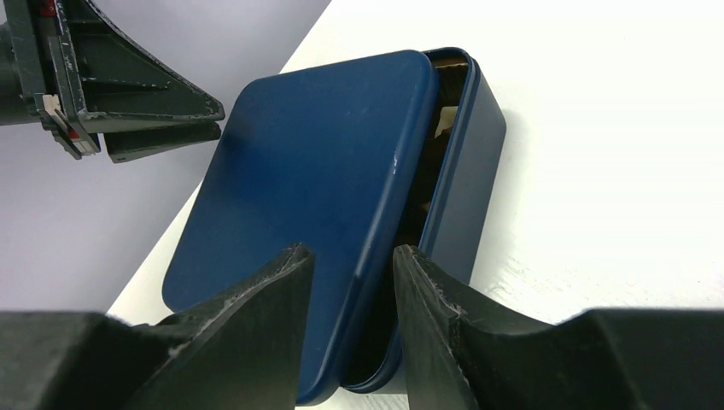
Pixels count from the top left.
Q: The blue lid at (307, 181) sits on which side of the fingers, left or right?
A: My answer: left.
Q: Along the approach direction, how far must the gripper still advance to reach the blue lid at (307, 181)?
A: About 2.2 in along the axis.
